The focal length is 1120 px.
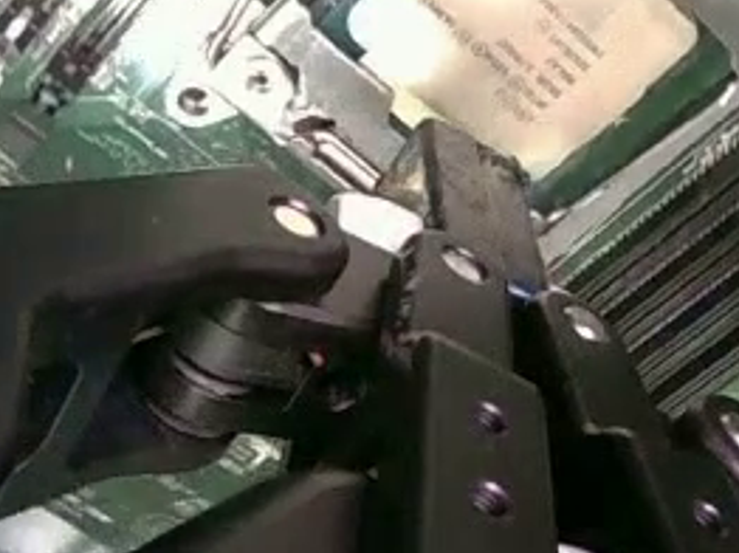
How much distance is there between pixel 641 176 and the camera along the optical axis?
192 mm

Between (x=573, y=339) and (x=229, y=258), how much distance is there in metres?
0.041

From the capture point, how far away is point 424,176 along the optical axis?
0.146 metres

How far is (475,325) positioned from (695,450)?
2.7 centimetres

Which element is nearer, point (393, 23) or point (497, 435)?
point (497, 435)

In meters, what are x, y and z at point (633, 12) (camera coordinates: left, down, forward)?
(-0.041, -0.041, 0.171)

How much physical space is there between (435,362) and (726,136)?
11.1 cm

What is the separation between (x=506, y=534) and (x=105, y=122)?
131mm

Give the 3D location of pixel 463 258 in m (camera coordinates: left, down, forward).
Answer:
(-0.011, -0.002, 0.125)

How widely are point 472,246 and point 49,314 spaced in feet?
0.196

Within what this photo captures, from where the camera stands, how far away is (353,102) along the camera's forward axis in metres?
0.181

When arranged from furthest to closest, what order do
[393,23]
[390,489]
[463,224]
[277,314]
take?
[393,23]
[463,224]
[277,314]
[390,489]

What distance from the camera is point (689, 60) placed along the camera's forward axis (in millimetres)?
176

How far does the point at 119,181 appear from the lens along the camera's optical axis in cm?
10.3

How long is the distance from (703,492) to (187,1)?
117 millimetres

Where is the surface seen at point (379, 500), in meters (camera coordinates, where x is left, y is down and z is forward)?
(-0.001, 0.017, 0.084)

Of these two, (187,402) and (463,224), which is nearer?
(187,402)

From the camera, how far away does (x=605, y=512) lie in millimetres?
99

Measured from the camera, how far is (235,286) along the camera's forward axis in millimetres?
103

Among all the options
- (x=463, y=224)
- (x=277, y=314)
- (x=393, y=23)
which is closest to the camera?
(x=277, y=314)

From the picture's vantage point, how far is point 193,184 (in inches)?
4.28

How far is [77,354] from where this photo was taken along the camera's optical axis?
93 mm
